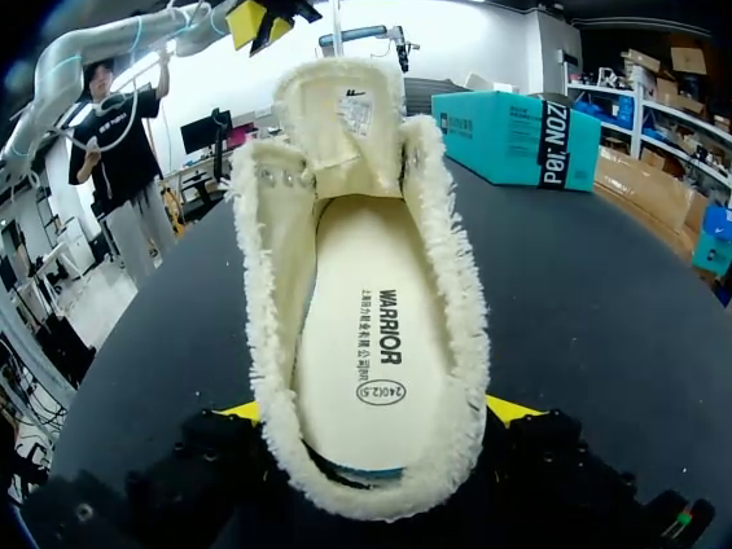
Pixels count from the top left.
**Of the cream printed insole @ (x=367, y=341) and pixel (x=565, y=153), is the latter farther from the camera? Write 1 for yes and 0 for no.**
1

